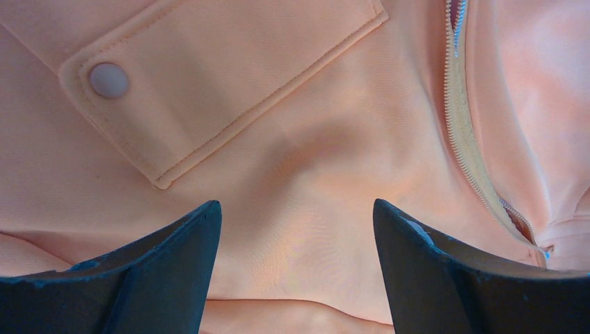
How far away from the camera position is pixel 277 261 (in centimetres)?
19.0

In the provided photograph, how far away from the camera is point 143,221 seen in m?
0.151

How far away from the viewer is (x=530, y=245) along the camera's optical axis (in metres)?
0.258

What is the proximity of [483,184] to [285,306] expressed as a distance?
18.2 cm

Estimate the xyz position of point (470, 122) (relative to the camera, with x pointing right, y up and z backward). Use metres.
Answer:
(0.124, 0.033, -0.218)

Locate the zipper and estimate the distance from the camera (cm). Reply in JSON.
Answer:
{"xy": [462, 139], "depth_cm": 21.9}

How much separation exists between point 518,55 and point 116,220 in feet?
0.948

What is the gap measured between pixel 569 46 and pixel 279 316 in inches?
11.79

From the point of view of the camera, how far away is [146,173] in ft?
0.489

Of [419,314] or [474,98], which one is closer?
[419,314]

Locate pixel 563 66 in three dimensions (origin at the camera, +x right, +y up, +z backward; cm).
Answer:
(21.2, 8.2, -24.0)

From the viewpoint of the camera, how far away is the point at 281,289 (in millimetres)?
196

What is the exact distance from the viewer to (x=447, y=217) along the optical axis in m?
0.246

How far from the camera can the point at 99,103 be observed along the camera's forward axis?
13.4cm

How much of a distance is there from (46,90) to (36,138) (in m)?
0.021

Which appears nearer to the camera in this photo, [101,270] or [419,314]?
[101,270]

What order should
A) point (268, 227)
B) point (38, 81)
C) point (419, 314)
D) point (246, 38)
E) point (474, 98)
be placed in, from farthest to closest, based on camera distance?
point (474, 98) > point (268, 227) > point (246, 38) > point (38, 81) > point (419, 314)

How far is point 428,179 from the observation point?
0.739ft
